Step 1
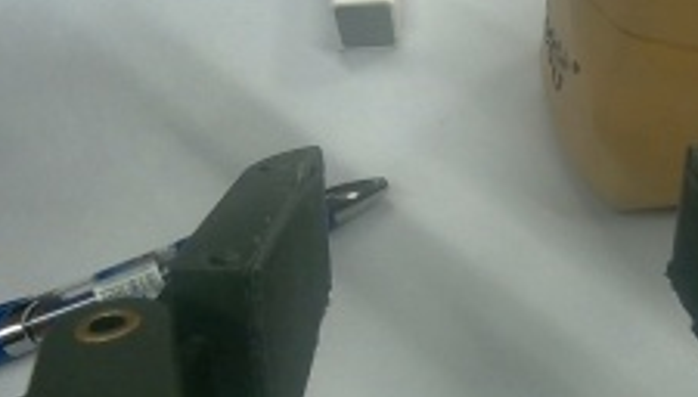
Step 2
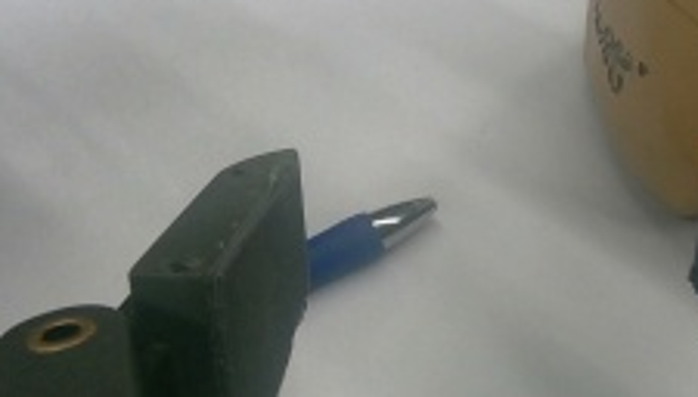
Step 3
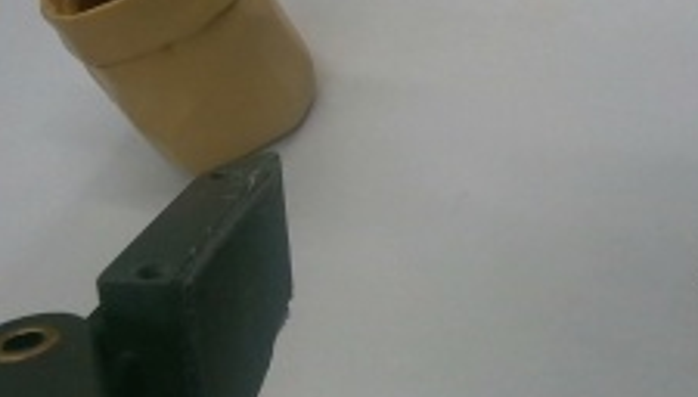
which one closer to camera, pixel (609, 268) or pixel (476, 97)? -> Comparing pixel (609, 268) and pixel (476, 97), the smaller distance from the camera belongs to pixel (609, 268).
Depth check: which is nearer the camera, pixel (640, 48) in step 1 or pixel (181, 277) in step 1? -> Comparing how far pixel (640, 48) in step 1 and pixel (181, 277) in step 1 are from the camera, the nearer is pixel (181, 277) in step 1.
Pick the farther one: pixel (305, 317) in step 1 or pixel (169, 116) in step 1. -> From the camera's viewpoint, the farther of pixel (305, 317) in step 1 and pixel (169, 116) in step 1 is pixel (169, 116) in step 1.
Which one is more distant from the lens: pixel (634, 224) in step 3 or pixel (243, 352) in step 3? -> Of the pair pixel (634, 224) in step 3 and pixel (243, 352) in step 3, the one farther out is pixel (634, 224) in step 3.
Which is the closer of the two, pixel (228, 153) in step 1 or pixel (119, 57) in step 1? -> Looking at pixel (228, 153) in step 1 and pixel (119, 57) in step 1, what sits nearer the lens is pixel (228, 153) in step 1.
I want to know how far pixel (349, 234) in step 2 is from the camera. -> From where the picture was taken, pixel (349, 234) in step 2 is about 158 mm away.
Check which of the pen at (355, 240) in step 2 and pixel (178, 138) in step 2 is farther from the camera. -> Of the pen at (355, 240) in step 2 and pixel (178, 138) in step 2, the more distant from the viewpoint is pixel (178, 138) in step 2.
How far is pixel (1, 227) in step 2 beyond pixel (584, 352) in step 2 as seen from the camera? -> The front-to-back separation from pixel (584, 352) in step 2 back to pixel (1, 227) in step 2 is 53 mm.
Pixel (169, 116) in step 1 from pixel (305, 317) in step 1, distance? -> The distance of pixel (169, 116) in step 1 from pixel (305, 317) in step 1 is about 137 mm.
